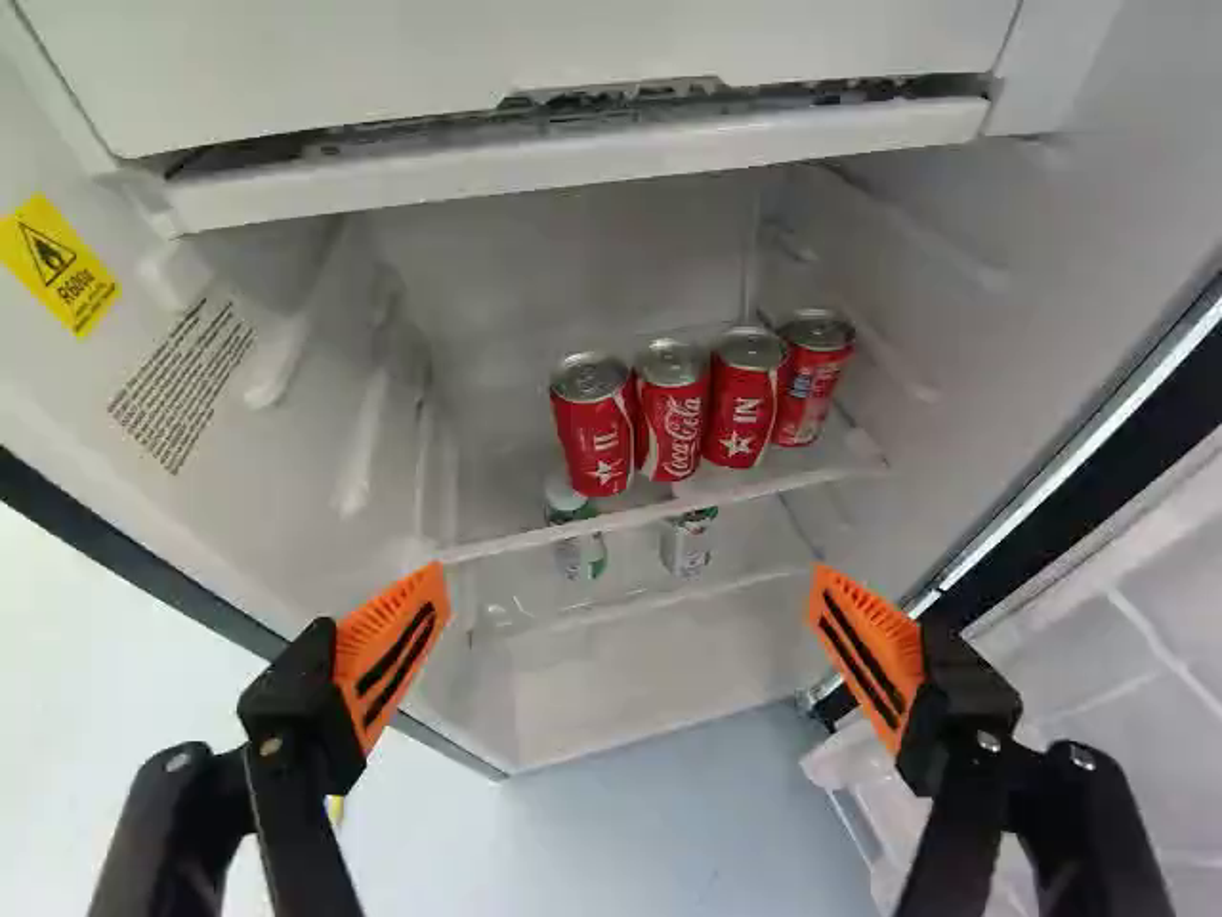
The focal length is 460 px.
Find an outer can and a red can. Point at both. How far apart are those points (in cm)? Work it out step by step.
Outer can: at (749, 354), depth ≈ 31.8 cm
Red can: at (592, 392), depth ≈ 29.9 cm
Offset across the image ≈ 11.2 cm
Depth offset = 31.8 - 29.9 = 1.9 cm
Distance = √(offset across the image² + depth offset²) = √(11.2² + 1.9²) = 11.4 cm
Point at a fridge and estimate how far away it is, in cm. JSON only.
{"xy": [346, 230], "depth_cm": 33.7}
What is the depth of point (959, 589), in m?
0.35
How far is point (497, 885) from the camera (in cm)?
51.0
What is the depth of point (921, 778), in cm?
11.4
